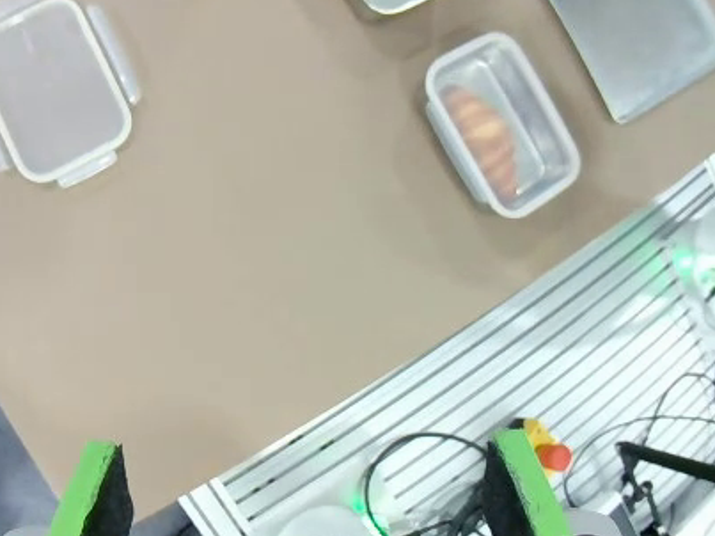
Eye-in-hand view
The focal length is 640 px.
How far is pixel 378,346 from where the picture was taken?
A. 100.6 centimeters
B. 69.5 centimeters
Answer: B. 69.5 centimeters
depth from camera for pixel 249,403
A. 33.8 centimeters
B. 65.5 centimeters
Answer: B. 65.5 centimeters
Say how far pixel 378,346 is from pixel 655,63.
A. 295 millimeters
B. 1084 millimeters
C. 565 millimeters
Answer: C. 565 millimeters
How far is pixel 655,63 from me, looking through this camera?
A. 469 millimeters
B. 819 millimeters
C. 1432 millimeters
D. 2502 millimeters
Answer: B. 819 millimeters
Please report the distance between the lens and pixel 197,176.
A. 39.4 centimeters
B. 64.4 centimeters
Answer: B. 64.4 centimeters
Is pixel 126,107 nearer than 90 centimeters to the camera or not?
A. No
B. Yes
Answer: B. Yes
